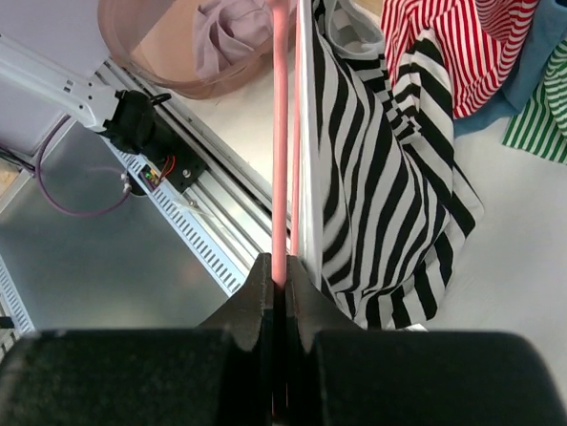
**depth from camera for the spot at (503, 106)
Measure in centimeters. Just the number.**
47.4

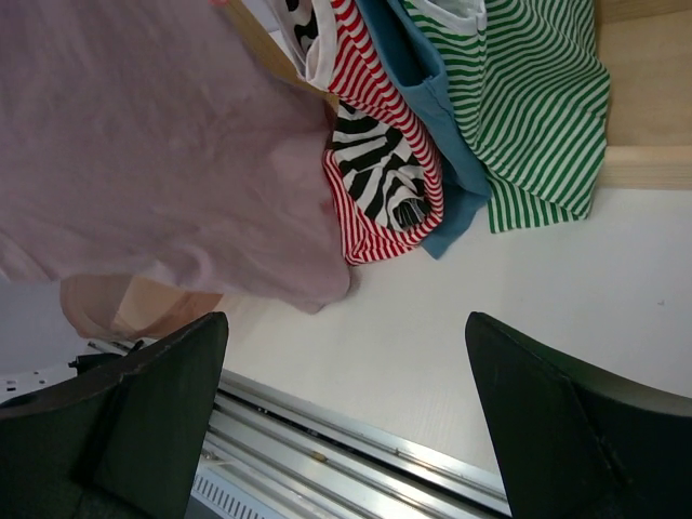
**depth from camera for the spot at (214, 338)
Measure in centimeters. Just the number.**
13.5

